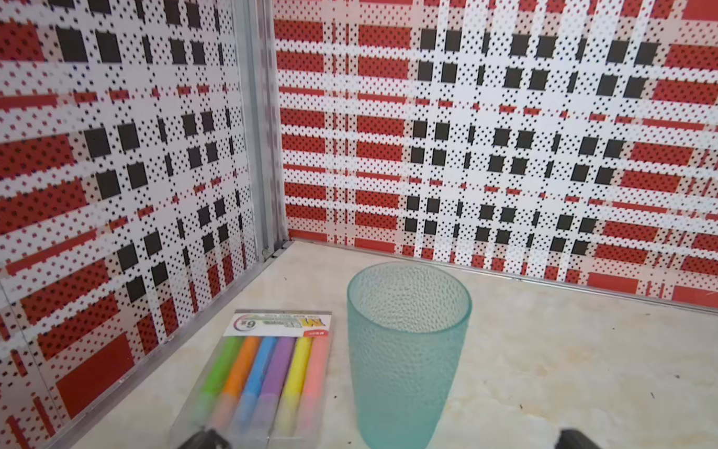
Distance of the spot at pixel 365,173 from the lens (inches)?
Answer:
21.2 in.
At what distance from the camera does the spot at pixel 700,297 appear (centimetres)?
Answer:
46.5 cm.
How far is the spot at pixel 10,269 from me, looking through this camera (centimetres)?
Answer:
27.1 cm.
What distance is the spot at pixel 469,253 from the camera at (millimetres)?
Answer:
542 mm.
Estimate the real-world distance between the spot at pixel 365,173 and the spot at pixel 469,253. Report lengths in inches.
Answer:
7.9 in.
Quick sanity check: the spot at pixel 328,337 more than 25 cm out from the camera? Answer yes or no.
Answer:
Yes.
